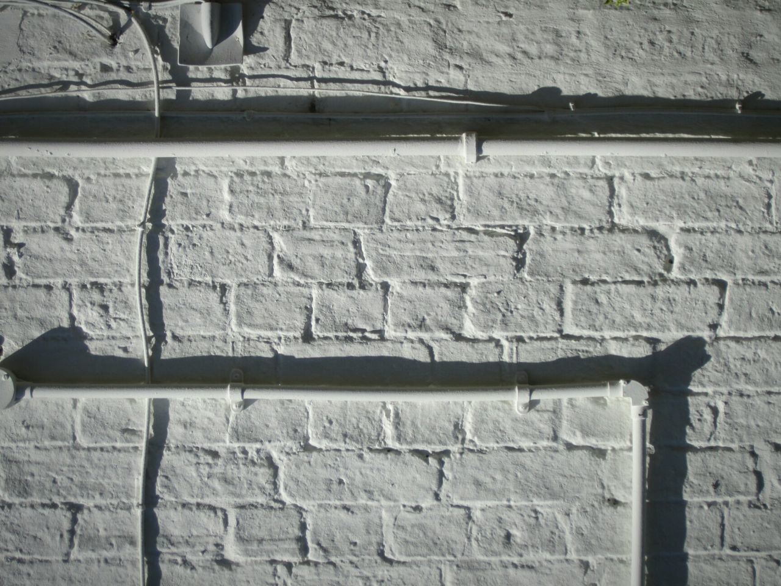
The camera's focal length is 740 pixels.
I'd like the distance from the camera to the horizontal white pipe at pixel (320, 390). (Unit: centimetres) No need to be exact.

103 centimetres

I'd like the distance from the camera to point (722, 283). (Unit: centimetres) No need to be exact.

105 centimetres

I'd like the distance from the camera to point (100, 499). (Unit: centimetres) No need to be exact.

106 centimetres

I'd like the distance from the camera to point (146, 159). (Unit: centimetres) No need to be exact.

105 centimetres

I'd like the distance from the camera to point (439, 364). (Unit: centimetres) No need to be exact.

106 centimetres

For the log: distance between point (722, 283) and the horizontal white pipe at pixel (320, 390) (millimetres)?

590 millimetres

